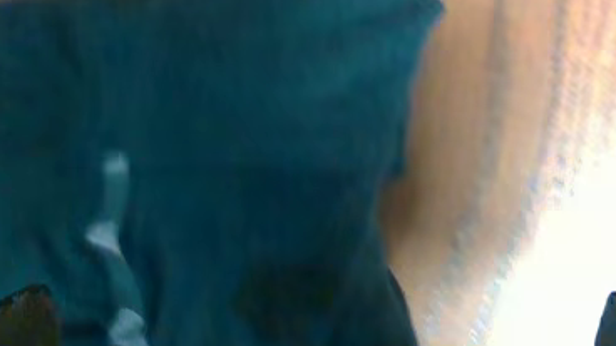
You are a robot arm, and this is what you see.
> What's the range from the camera to the surface at x=297, y=243?
141 mm
> What's the range from the camera to the surface at x=417, y=111?
160 mm
> What's the range from the camera to the surface at x=596, y=208?
148 mm
> What's the range from the camera to the surface at x=569, y=241?
150 mm
